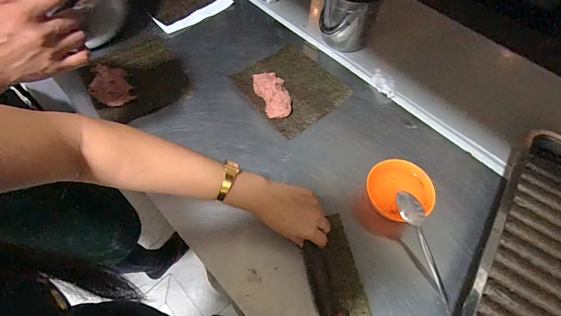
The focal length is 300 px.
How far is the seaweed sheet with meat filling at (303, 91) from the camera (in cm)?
61.9
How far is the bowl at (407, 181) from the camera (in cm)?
49.1
